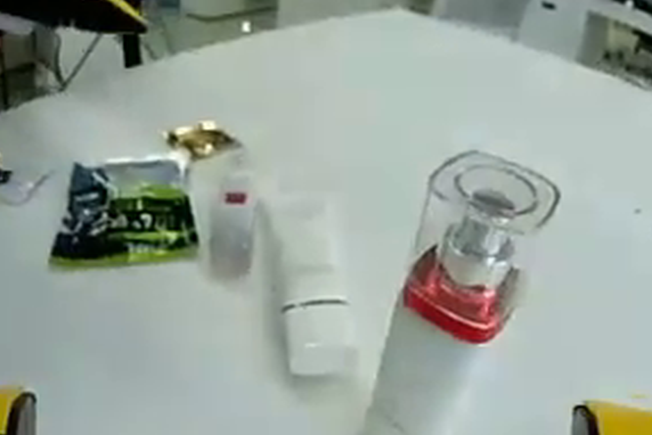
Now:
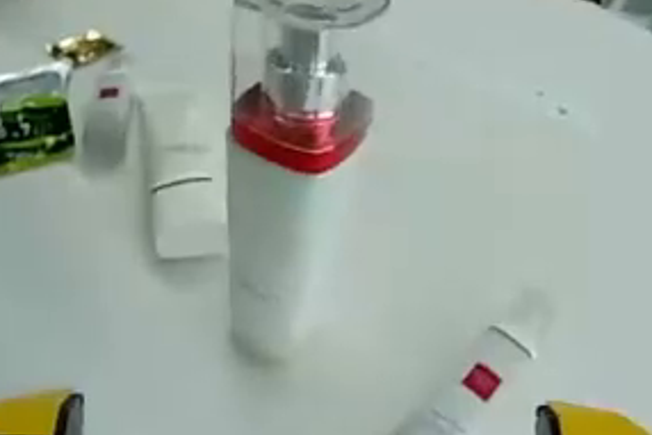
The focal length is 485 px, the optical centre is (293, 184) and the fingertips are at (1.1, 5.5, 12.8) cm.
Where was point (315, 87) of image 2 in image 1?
[485, 271]
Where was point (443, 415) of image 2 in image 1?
out of view
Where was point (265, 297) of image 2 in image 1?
[406, 432]
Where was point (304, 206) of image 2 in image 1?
[460, 367]
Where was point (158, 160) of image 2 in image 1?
[289, 275]
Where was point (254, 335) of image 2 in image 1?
out of view
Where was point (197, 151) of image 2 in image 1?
[329, 271]
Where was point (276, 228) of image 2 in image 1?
[433, 379]
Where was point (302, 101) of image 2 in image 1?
[470, 279]
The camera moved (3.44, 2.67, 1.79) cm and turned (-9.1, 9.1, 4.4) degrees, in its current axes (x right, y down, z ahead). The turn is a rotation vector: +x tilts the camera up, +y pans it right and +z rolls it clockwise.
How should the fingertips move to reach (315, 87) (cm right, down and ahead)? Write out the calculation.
Match in image 1: (485, 271)
Lens distortion: too large to triangulate
Estimated depth ≈ 13.5 cm
Right of the camera = (x - centre x) × depth / focal length = (315 - 293) × 13.5 / 485 = 0.6 cm
Down from the camera = (y - centre y) × depth / focal length = (87 - 184) × 13.5 / 485 = -2.7 cm
Offset = (right, down, depth) - fingertips = (0.6, -2.7, 13.5) - (1.1, 5.5, 12.8) = (-0.5, -8.2, 0.7) cm
Would the fingertips close on that exact spot? no
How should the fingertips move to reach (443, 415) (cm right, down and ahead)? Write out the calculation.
Match in image 1: out of view, so can't triangulate
Estimated depth ≈ 17.6 cm
Right of the camera ≈ 6.1 cm
Down from the camera ≈ 9.5 cm
Offset = (right, down, depth) - fingertips = (6.1, 9.5, 17.6) - (1.1, 5.5, 12.8) = (5.0, 4.0, 4.8) cm
Would the fingertips close on that exact spot? no
